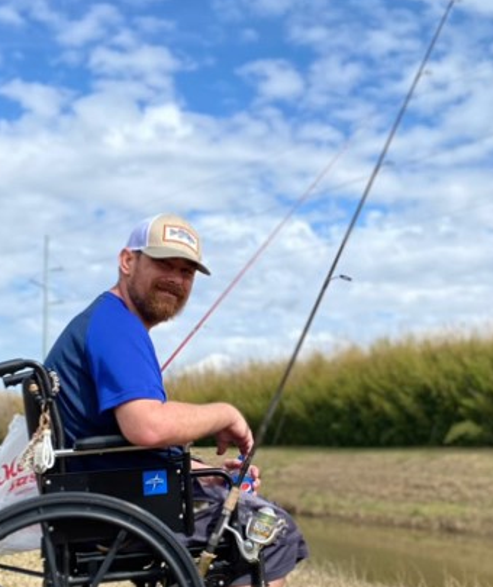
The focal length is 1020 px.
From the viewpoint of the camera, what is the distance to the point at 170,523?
290 centimetres

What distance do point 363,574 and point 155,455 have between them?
5024 millimetres

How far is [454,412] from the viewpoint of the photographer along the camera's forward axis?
17.0 m

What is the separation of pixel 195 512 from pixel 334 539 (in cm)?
787

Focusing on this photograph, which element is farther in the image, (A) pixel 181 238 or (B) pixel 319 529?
(B) pixel 319 529

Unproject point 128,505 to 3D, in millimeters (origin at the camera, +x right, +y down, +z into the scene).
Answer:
(-311, 559, 2689)

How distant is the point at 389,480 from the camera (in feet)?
46.7

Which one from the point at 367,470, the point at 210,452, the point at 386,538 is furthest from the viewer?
the point at 367,470

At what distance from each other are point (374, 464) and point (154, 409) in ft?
44.3

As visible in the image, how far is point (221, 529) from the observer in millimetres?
2940

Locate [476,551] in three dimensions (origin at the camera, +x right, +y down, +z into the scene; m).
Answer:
(2.18, 2.46, 9.50)

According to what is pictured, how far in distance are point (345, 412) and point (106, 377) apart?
55.3 ft

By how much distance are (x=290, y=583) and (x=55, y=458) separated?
3.16 meters

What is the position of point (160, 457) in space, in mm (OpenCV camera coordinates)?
(-244, 466, 2894)

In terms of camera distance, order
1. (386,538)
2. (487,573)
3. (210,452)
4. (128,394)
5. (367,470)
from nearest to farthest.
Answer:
(128,394) → (210,452) → (487,573) → (386,538) → (367,470)

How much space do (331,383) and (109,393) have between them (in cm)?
1708

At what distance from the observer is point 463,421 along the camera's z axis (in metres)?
16.6

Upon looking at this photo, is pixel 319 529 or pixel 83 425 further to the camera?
pixel 319 529

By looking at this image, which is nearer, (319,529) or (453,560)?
(453,560)

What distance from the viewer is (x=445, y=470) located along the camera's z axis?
14.2m

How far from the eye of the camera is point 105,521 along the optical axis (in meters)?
2.69

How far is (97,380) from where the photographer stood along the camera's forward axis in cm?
286

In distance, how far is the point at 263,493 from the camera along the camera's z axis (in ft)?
48.7
